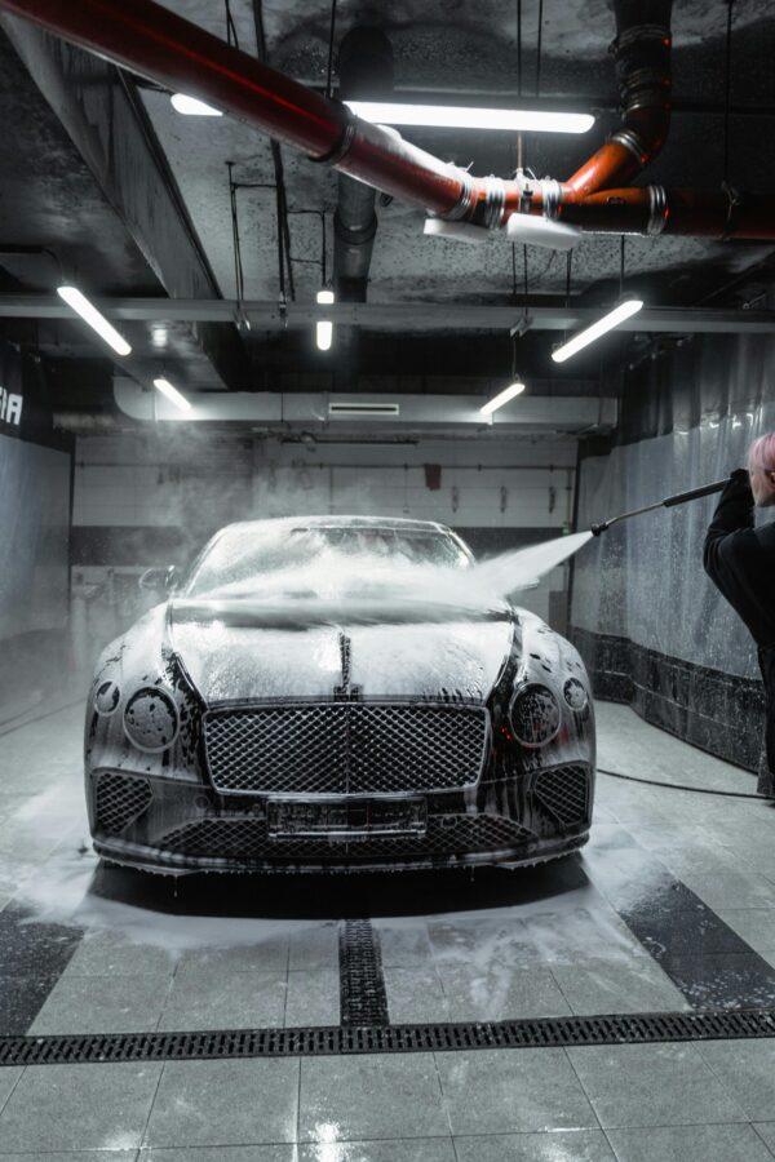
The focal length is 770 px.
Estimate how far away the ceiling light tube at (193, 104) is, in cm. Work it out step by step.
Opposite edges: (170, 100), (222, 115)
Real span ≈ 23.7 cm
Apparent span = √((222 - 170)² + (115 - 100)²) = 54 px
Depth = focal length × real span / apparent span = 770 × 23.7 / 54 = 337.9 cm
